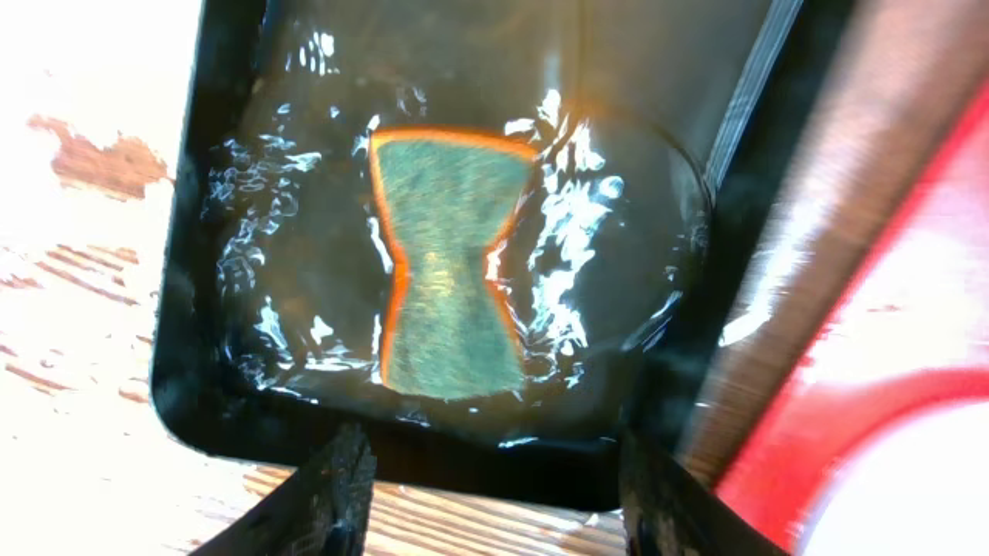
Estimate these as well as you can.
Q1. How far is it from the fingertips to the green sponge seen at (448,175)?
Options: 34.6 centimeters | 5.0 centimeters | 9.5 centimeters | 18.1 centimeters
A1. 9.5 centimeters

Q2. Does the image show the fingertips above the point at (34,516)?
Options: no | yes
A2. yes

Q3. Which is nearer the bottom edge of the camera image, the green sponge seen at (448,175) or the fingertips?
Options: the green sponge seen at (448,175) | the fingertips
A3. the fingertips

